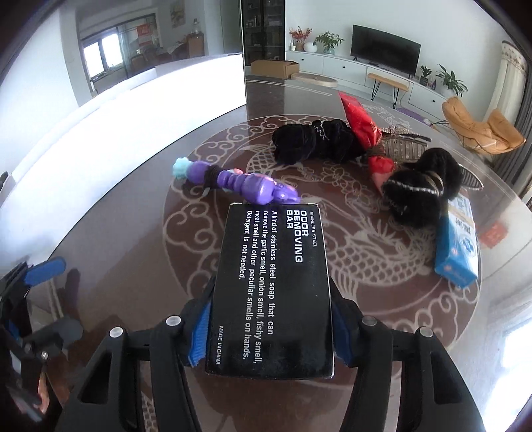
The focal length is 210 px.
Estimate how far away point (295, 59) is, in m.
2.069
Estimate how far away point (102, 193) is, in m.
0.183
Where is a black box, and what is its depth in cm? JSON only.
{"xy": [270, 327], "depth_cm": 8.2}
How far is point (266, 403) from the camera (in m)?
0.085
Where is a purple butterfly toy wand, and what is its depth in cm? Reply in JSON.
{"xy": [261, 189], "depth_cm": 12.3}
